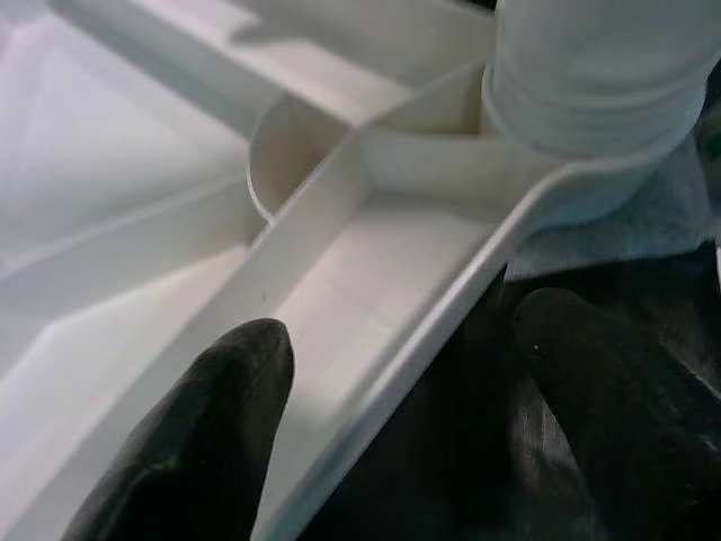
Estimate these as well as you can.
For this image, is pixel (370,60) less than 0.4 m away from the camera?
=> yep
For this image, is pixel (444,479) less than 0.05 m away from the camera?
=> nope
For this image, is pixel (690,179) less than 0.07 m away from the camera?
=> nope
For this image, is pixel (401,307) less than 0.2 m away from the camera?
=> yep
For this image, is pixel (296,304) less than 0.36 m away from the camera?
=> yep
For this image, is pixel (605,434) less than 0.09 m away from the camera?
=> yep
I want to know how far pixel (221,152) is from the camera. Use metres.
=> About 0.181 m.
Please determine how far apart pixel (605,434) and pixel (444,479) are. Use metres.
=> Roughly 0.060 m.
